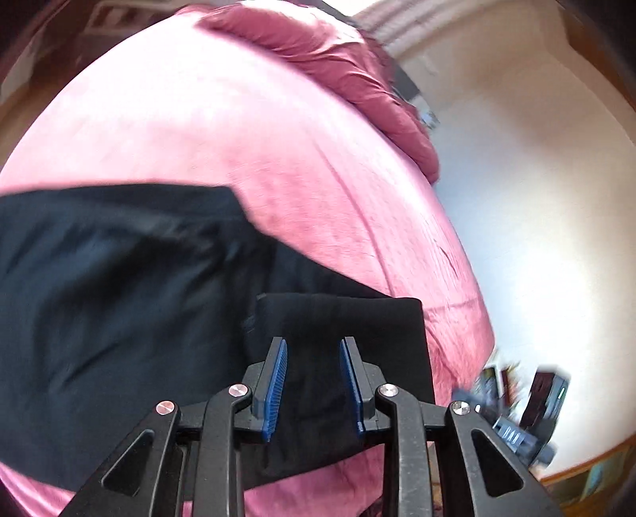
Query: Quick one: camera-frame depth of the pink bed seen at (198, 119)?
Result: 26.3 centimeters
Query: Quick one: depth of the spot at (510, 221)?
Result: 159.3 centimeters
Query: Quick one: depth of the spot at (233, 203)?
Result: 24.5 centimeters
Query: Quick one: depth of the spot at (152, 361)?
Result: 13.7 centimeters
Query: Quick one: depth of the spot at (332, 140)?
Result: 52.7 centimeters
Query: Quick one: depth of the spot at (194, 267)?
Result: 18.1 centimeters
